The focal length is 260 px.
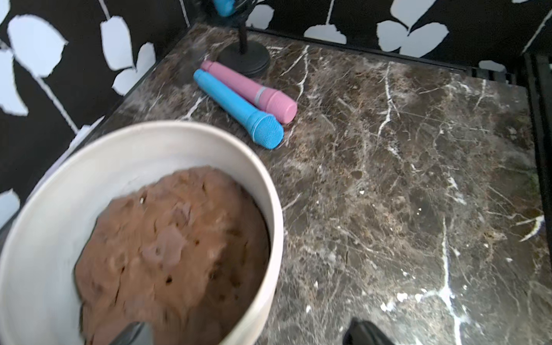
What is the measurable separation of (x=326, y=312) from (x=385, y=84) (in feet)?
1.365

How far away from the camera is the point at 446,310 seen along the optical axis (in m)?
0.317

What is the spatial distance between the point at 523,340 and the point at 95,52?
72.8cm

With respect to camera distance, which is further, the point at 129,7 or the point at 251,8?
the point at 129,7

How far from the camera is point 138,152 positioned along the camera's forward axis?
0.249 metres

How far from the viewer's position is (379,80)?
0.544m

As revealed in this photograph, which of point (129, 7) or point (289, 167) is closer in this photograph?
point (289, 167)

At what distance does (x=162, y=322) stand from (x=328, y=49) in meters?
0.586

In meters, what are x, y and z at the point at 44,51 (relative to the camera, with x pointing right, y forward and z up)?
(-0.363, 0.378, 0.177)

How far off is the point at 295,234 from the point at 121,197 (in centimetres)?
22.3

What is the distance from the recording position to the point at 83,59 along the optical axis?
0.442 m

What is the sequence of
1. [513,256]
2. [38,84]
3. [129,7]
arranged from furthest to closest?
[129,7] → [38,84] → [513,256]

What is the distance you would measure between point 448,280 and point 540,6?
523 millimetres

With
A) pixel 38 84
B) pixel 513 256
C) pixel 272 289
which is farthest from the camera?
pixel 38 84

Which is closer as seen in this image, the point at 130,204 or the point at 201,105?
the point at 130,204

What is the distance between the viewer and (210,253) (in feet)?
0.739

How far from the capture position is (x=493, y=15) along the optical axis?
0.566 meters

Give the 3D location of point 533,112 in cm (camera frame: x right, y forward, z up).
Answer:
(43.5, 49.7, 9.3)

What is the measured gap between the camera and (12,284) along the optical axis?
156mm

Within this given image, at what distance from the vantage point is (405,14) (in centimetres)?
61.0

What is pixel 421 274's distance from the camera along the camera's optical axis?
0.339 meters

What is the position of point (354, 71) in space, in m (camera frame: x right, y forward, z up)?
(0.155, 0.560, 0.191)

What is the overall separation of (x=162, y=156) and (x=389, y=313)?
0.307 metres
